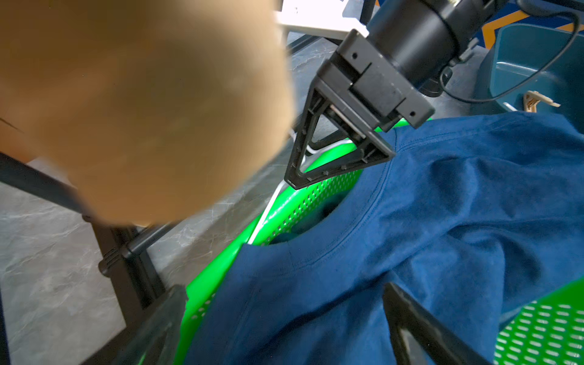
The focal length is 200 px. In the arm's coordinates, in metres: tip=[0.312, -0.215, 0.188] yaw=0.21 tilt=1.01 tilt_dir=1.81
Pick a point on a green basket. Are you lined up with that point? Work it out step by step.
Green basket: pixel (295, 203)
Spot straight below the gripper: (290, 300)
Error right in the picture ≈ 0.006 m
Error up in the picture ≈ 0.082 m
Picture right, in the arm's axes = (cos(yaw), sin(yaw)) = (cos(0.21), sin(0.21)) = (0.978, 0.208)
Picture up, in the arm's axes = (-sin(yaw), cos(yaw)) = (-0.208, 0.978)
Move = error right × picture right + error up × picture up = 0.006 × (0.978, 0.208) + 0.082 × (-0.208, 0.978) = (-0.011, 0.081) m
Goal = tip + move = (0.312, -0.215) + (-0.011, 0.081) = (0.301, -0.134) m
Length of the move = √((-0.011)² + 0.081²) = 0.082 m
Lined up (within 0.02 m)? 0.082 ≥ 0.02, so no
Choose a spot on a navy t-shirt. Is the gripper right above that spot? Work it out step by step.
Navy t-shirt: pixel (459, 221)
Spot straight below the gripper: (290, 300)
Error right in the picture ≈ 0.143 m
Error up in the picture ≈ 0.053 m
Picture right, in the arm's axes = (cos(yaw), sin(yaw)) = (cos(0.21), sin(0.21)) = (0.978, 0.208)
Picture up, in the arm's axes = (-sin(yaw), cos(yaw)) = (-0.208, 0.978)
Move = error right × picture right + error up × picture up = 0.143 × (0.978, 0.208) + 0.053 × (-0.208, 0.978) = (0.129, 0.082) m
Goal = tip + move = (0.312, -0.215) + (0.129, 0.082) = (0.441, -0.133) m
Length of the move = √(0.129² + 0.082²) = 0.153 m
Lined up (within 0.02 m)? 0.153 ≥ 0.02, so no
